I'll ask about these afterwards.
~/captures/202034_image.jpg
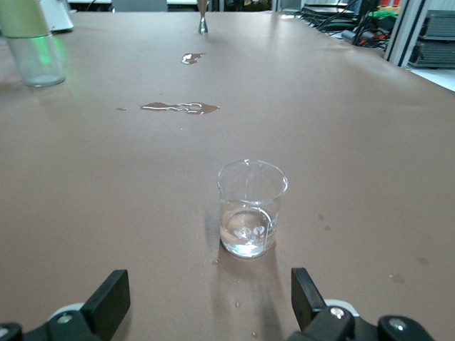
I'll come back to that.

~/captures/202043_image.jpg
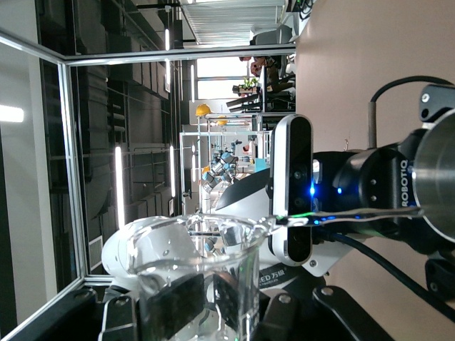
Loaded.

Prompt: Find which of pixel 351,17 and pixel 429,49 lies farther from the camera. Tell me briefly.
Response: Pixel 351,17 is further away.

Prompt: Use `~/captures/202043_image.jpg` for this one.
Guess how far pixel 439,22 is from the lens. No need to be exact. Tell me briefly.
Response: The depth is 35 centimeters.

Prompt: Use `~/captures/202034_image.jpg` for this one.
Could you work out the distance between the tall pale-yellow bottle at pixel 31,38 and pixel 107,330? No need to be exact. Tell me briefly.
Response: Just about 54 centimeters.

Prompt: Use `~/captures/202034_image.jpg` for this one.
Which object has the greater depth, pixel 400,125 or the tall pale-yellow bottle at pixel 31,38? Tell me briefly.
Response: It would be the tall pale-yellow bottle at pixel 31,38.

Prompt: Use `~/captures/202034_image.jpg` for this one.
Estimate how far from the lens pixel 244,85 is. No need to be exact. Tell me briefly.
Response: Maybe 54 centimeters.

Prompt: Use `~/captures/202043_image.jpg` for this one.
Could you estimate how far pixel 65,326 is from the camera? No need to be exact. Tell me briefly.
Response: Estimated at 9 centimeters.

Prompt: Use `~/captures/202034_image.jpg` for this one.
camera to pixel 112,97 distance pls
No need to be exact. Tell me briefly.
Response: I'd say 48 centimeters.

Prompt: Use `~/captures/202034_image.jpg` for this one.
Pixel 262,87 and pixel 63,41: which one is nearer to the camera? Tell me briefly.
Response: pixel 262,87

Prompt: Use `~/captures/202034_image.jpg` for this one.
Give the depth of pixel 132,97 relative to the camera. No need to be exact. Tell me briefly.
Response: Depth: 48 centimeters.

